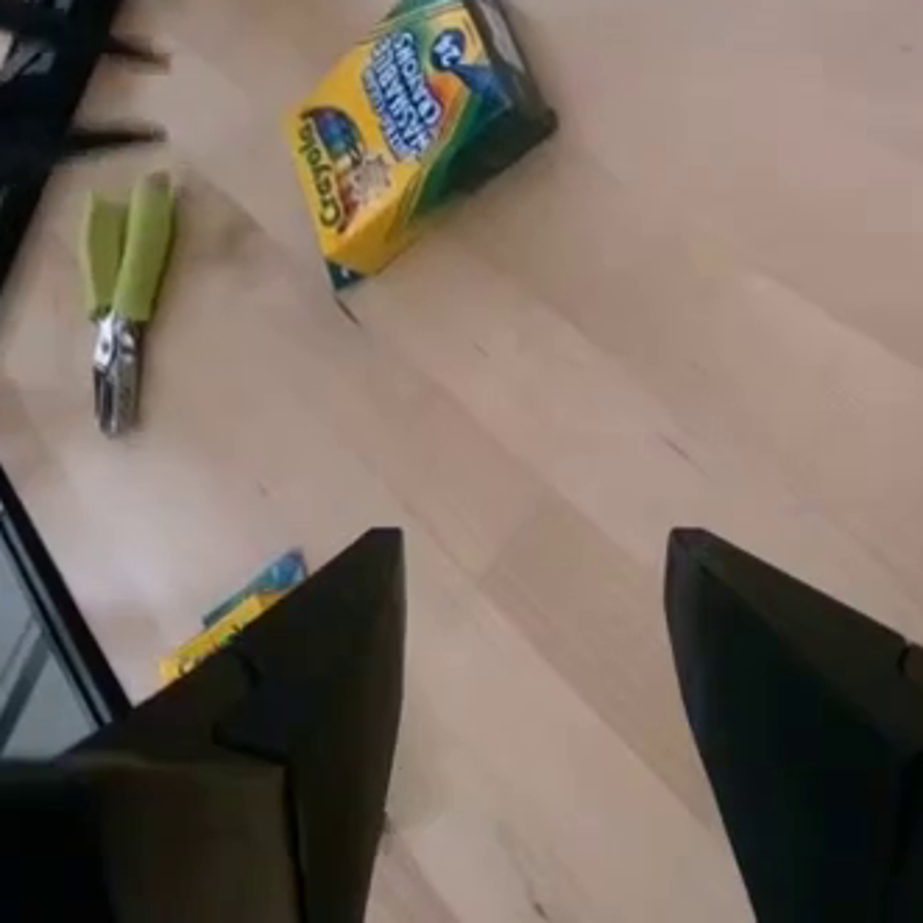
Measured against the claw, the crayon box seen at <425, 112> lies left.
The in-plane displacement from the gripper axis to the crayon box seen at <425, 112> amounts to 2 cm left and 4 cm up.
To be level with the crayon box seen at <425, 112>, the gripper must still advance 25 cm.
